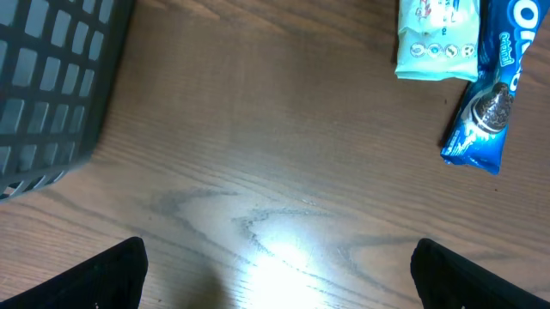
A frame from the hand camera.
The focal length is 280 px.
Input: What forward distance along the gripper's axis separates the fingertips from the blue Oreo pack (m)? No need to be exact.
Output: ~0.20 meters
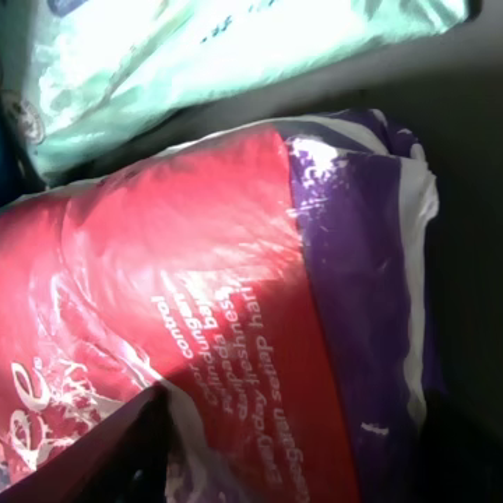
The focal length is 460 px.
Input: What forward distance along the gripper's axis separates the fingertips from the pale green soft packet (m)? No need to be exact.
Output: ~0.03 meters
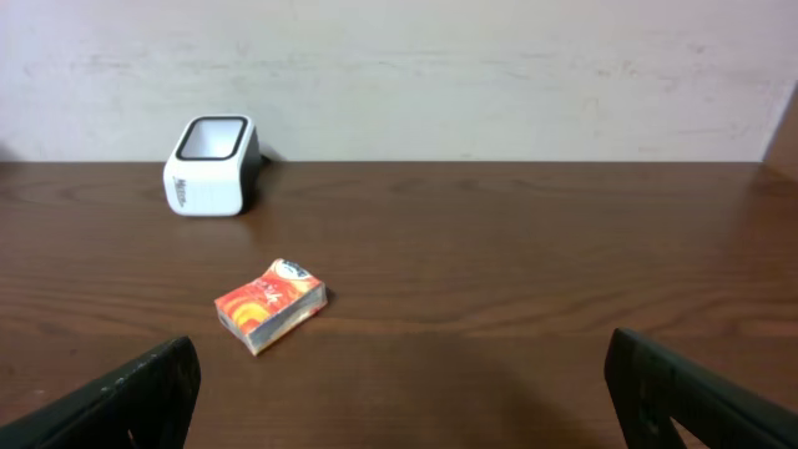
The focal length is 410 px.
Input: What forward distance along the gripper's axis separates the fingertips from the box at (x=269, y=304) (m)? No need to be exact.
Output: ~0.18 meters
